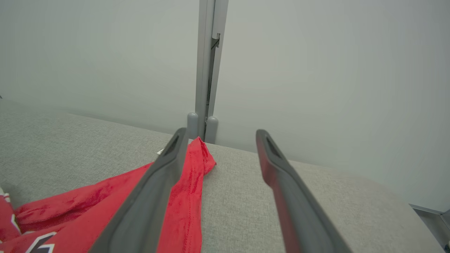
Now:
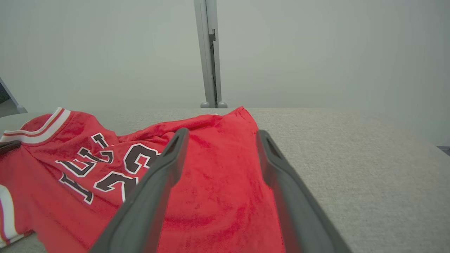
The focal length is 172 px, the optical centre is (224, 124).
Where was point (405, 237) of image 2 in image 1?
out of view
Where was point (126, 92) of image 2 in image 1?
[103, 81]
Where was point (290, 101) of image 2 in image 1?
[289, 133]
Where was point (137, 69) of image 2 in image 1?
[119, 59]
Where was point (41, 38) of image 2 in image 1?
out of view
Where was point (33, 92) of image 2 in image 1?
out of view
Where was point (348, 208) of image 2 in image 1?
out of view
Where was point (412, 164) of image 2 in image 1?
out of view
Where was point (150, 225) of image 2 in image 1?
on the gripper
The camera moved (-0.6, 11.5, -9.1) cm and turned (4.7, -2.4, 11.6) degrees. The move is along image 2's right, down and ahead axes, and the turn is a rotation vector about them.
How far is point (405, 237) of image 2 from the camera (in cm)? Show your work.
In image 1: out of view, so can't triangulate
Depth ~ 14.6 cm
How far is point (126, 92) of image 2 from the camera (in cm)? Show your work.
In image 1: (103, 81)
Lens distortion: small
With the camera's turn undone = (103, 81) rotated by (-4.7, 2.4, -11.6) degrees = (110, 120)
Shift in y = 120 - 92 = 28 px
Pixels from centre = 120 - 124 = -4 px
Depth = (focal length * move down - pixels from centre * move ahead) / shift = (172 * 11.5 - (-4) * (-9.1)) / 28 = (1978 - 36.4) / 28 = 1941.6 / 28 = 69.3 cm
